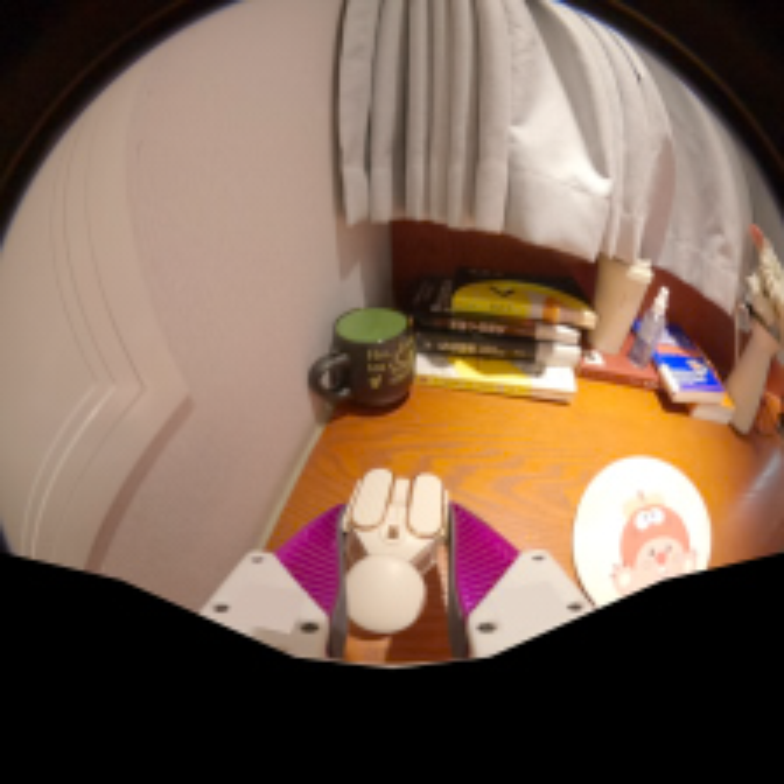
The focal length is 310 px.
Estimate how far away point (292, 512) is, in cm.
26.0
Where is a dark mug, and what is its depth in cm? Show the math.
Position in the image: (372, 358)
Endpoints: (320, 357), (411, 357)
Size in the image = 411 - 320 = 91 px
True size ~ 9.2 cm
Distance from the camera = focal length * true size / size in the image = 310 * 9.2 / 91 = 31.3 cm
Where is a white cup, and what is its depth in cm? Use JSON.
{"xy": [621, 288], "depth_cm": 31.4}
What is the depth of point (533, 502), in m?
0.25
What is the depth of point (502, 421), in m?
0.34
